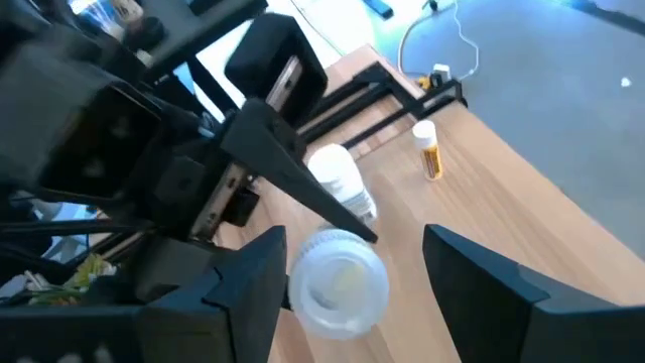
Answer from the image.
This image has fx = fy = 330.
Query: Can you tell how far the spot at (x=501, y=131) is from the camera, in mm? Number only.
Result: 1405
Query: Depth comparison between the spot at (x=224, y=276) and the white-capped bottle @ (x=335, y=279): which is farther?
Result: white-capped bottle @ (x=335, y=279)
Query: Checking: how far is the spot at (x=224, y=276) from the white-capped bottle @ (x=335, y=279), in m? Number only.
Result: 0.044
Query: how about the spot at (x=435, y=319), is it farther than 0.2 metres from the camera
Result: yes
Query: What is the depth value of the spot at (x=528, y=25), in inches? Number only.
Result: 65.1
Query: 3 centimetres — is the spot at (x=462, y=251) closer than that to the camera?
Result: no
